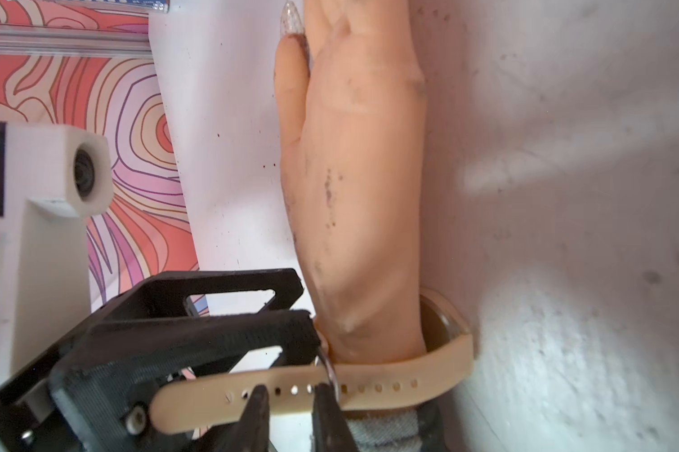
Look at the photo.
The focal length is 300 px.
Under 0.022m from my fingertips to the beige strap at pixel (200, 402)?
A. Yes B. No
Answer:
B
